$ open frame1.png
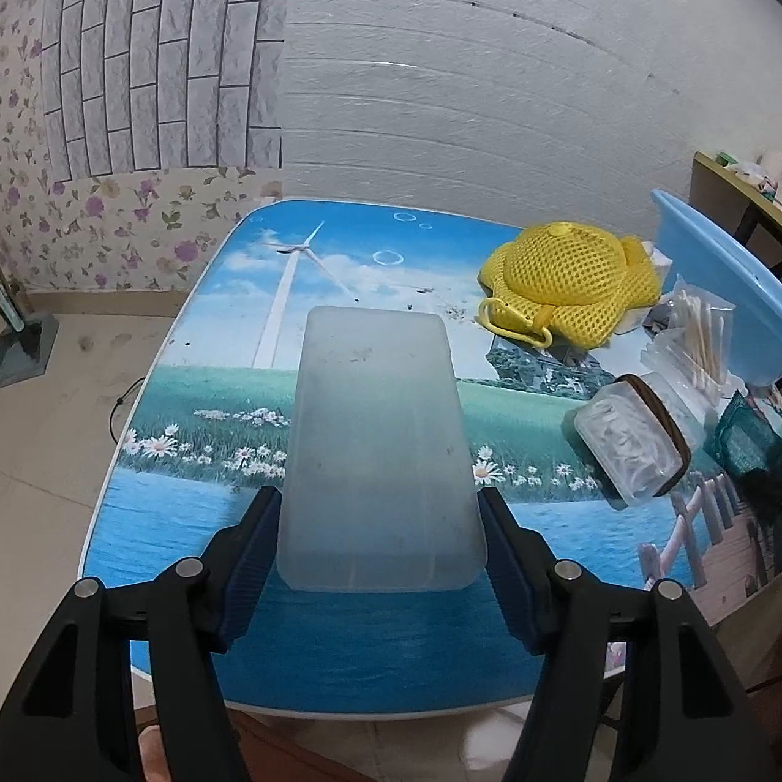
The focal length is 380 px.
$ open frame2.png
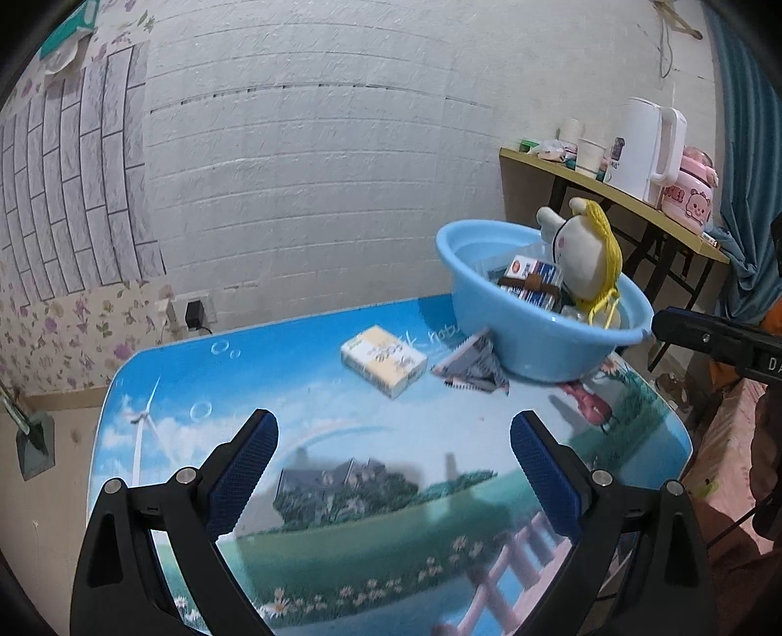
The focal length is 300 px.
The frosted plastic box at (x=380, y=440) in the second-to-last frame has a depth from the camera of 122mm.
